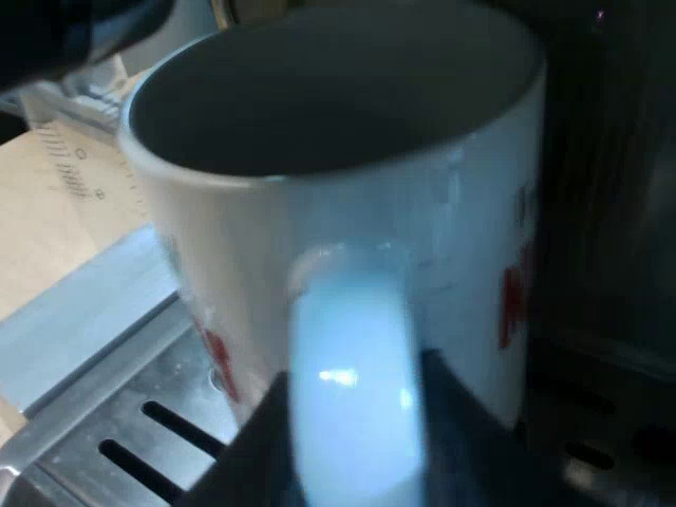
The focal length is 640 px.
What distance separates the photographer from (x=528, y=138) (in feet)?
0.368

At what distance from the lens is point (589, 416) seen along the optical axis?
0.547ft

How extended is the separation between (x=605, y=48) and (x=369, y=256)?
0.075 metres

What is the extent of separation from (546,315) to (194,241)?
11.6 centimetres

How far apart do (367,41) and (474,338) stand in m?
0.075

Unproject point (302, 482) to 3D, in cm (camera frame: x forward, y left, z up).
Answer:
(8.1, 0.6, -2.7)

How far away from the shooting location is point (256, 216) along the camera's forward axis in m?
0.100

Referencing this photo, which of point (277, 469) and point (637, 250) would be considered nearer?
point (277, 469)

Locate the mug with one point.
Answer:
(349, 116)

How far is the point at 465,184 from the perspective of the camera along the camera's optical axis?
10.3cm

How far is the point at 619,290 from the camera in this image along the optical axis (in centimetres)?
17.0

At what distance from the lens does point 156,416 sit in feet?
0.616

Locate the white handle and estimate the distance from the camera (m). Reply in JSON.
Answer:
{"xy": [354, 370], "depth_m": 0.085}

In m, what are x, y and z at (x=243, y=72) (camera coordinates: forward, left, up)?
(0.154, 0.025, 0.046)

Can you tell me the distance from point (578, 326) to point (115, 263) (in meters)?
0.179

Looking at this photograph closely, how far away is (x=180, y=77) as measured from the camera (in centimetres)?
14.3

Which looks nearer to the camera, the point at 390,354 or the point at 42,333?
the point at 390,354

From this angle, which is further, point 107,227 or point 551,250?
point 107,227

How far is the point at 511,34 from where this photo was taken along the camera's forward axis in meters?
0.130
